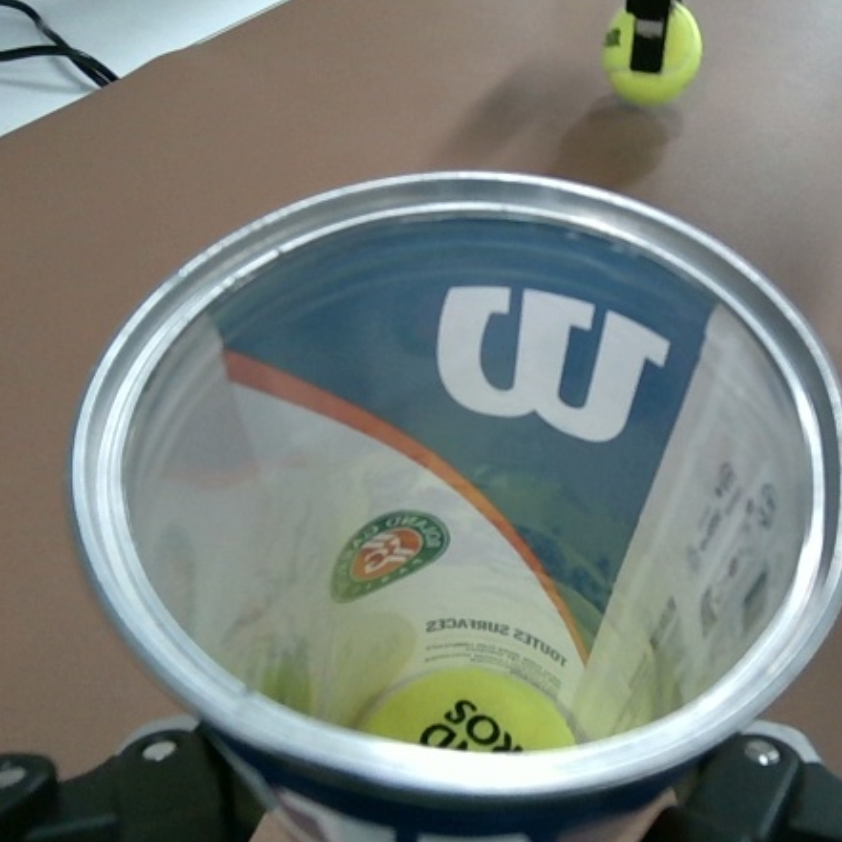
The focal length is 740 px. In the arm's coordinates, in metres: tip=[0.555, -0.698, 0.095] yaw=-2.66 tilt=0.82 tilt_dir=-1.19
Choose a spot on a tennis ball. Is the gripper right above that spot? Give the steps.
Tennis ball: at (457, 707)
Spot straight below the gripper: (474, 768)
Offset right in the image ≈ -0.006 m
Offset up in the image ≈ 0.017 m
Image right, in the arm's axes = (cos(yaw), sin(yaw)) = (cos(-2.66), sin(-2.66)) = (-0.886, -0.463)
Image up, in the arm's axes = (-sin(yaw), cos(yaw)) = (0.463, -0.886)
Move = offset right × image right + offset up × image up = -0.006 × (-0.886, -0.463) + 0.017 × (0.463, -0.886) = (0.013, -0.012) m
New position = tip + move = (0.555, -0.698) + (0.013, -0.012) = (0.568, -0.710) m
Distance to move = √(0.013² + (-0.012)²) = 0.018 m
Lined up (within 0.02 m)? 0.018 < 0.02, so yes
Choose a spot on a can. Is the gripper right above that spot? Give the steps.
Can: at (449, 424)
Spot straight below the gripper: (474, 768)
Offset right in the image ≈ -0.010 m
Offset up in the image ≈ 0.047 m
Image right, in the arm's axes = (cos(yaw), sin(yaw)) = (cos(-2.66), sin(-2.66)) = (-0.886, -0.463)
Image up, in the arm's axes = (-sin(yaw), cos(yaw)) = (0.463, -0.886)
Move = offset right × image right + offset up × image up = -0.010 × (-0.886, -0.463) + 0.047 × (0.463, -0.886) = (0.031, -0.037) m
New position = tip + move = (0.555, -0.698) + (0.031, -0.037) = (0.586, -0.735) m
Distance to move = √(0.031² + (-0.037)²) = 0.048 m
Lined up (within 0.02 m)? 0.048 ≥ 0.02, so no
